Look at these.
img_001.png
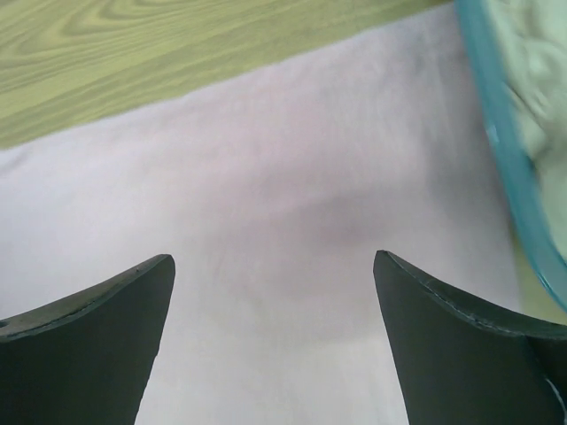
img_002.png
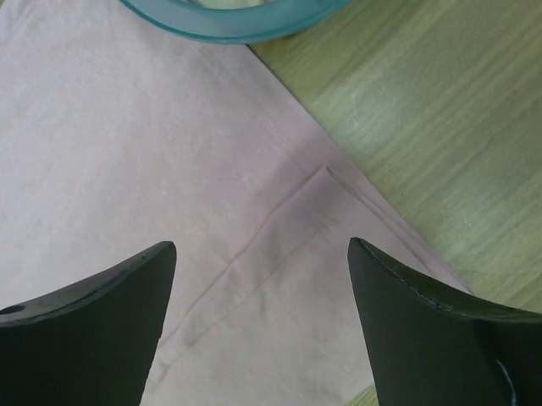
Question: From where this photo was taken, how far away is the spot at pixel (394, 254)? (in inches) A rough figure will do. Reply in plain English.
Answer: Approximately 8 inches.

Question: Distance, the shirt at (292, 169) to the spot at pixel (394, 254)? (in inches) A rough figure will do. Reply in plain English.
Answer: Estimated: 3 inches.

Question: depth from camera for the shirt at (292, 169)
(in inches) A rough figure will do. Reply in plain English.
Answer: Approximately 8 inches.

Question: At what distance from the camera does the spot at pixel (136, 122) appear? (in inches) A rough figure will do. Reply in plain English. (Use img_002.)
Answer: 9 inches.

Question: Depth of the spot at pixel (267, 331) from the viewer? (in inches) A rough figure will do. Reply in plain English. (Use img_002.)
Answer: Maybe 9 inches.

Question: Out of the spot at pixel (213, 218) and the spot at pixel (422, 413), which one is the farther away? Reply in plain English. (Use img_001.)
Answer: The spot at pixel (213, 218) lies farther out.

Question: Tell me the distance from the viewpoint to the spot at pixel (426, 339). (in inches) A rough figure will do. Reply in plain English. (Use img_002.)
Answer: I'd say 3 inches.

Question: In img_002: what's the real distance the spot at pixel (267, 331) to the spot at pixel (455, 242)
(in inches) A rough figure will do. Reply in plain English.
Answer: My estimate is 5 inches.

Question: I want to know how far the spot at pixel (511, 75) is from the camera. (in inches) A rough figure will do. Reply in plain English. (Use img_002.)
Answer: Somewhere near 7 inches.

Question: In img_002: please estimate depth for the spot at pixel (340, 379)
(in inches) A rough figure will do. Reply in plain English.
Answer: It's 8 inches away.

